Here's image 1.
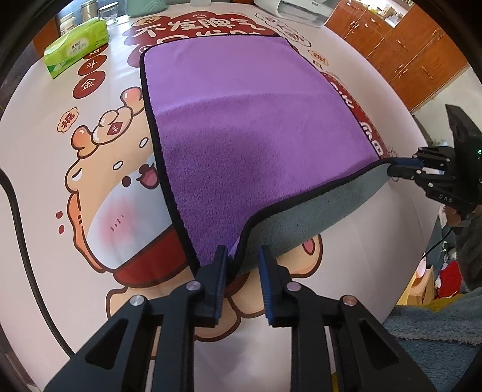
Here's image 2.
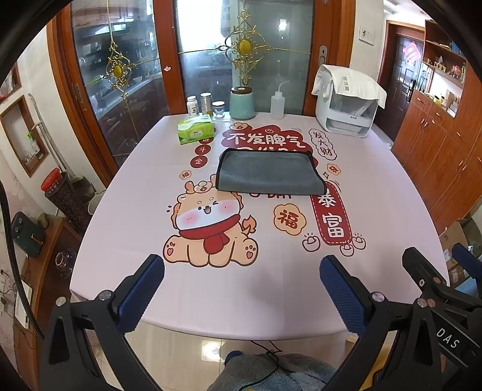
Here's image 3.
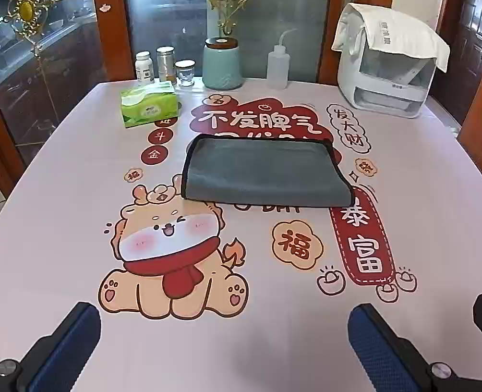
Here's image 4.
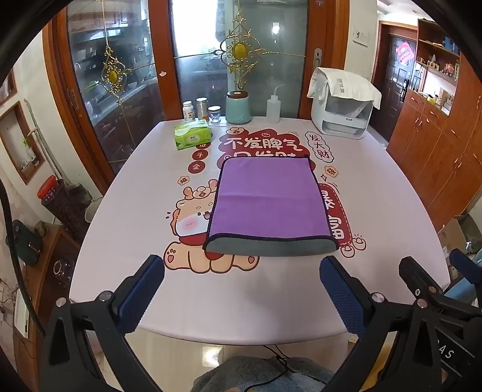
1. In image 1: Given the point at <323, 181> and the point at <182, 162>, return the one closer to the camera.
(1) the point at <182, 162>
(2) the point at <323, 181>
(1)
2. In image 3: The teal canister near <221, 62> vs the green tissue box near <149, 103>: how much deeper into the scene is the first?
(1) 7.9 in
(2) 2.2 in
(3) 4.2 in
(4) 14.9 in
(3)
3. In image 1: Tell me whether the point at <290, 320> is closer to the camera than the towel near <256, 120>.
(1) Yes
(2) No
(1)
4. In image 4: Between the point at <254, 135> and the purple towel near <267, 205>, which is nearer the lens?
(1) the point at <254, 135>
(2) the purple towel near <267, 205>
(2)
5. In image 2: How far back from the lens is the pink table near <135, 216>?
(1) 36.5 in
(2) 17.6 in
(2)
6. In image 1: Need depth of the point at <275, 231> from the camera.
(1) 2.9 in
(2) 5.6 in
(2)
